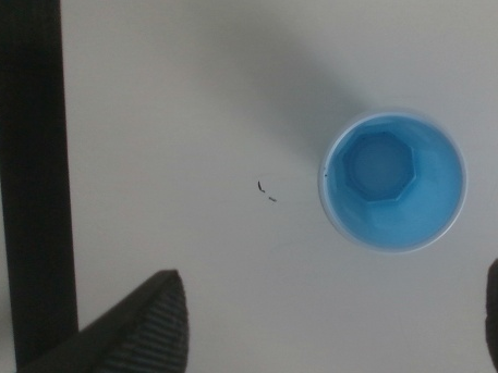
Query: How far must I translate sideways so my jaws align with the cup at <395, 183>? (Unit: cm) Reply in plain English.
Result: Compared with the fingertips, the cup at <395, 183> sits off to the side by 4.2 centimetres right.
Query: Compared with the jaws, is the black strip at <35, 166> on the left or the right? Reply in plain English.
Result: With respect to the fingers, the black strip at <35, 166> is located on the left.
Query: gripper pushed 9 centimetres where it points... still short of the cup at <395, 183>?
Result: yes
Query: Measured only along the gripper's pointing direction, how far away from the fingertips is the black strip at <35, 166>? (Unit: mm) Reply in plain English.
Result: Looking down the gripper's axis, the fingertips are behind the black strip at <35, 166> by 200 millimetres.
